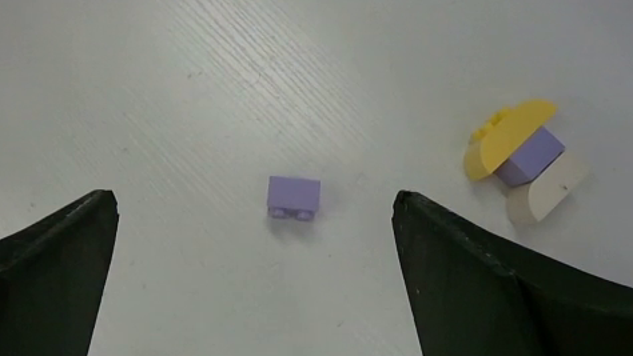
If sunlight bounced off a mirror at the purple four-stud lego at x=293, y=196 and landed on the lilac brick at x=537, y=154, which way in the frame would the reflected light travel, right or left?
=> Right.
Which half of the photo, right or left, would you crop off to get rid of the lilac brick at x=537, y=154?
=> Right.
